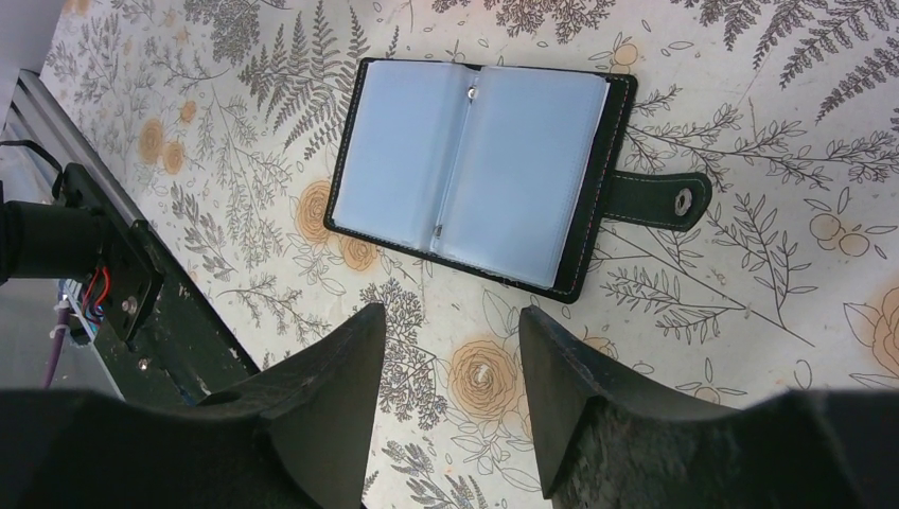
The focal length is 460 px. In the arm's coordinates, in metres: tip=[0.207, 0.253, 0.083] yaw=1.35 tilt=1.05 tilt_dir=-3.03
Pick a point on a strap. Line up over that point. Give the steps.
Strap: pixel (650, 200)
Going straight down, the gripper lands at: (534, 311)
Gap right in the image: about 0.053 m
Gap up in the image: about 0.047 m
Image right, in the arm's axes = (cos(yaw), sin(yaw)) = (cos(1.35), sin(1.35)) = (0.219, 0.976)
Image up, in the arm's axes = (-sin(yaw), cos(yaw)) = (-0.976, 0.219)
Move = gap right * image right + gap up * image up = 0.053 * (0.219, 0.976) + 0.047 * (-0.976, 0.219) = (-0.034, 0.062) m
New position = tip + move = (0.207, 0.253) + (-0.034, 0.062) = (0.173, 0.315) m
Distance to move = sqrt((-0.034)^2 + 0.062^2) = 0.071 m
Lined up already (within 0.02 m)? 0.071 >= 0.02, so no
